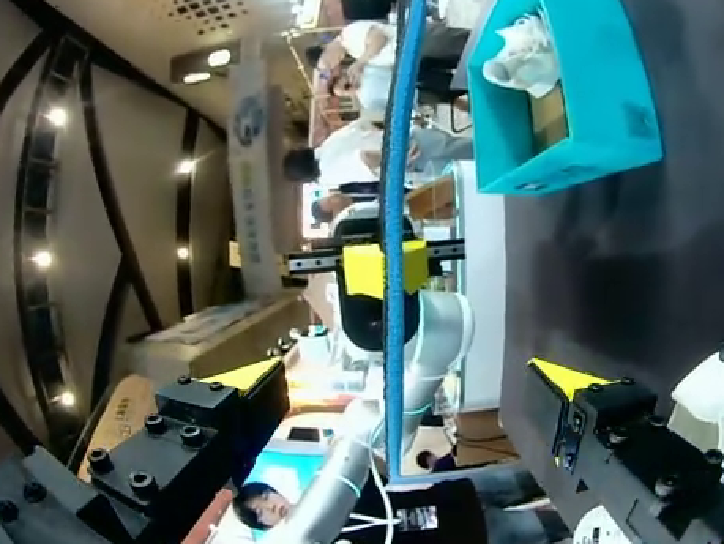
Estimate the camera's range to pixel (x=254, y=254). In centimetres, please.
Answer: 733.1cm.
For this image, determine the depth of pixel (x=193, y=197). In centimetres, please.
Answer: 661.0cm.
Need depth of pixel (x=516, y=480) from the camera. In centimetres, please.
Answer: 104.0cm.
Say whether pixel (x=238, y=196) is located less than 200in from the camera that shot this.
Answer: No.
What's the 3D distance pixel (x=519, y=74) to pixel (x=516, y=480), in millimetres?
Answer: 1373mm.
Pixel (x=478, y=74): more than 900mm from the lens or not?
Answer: No.
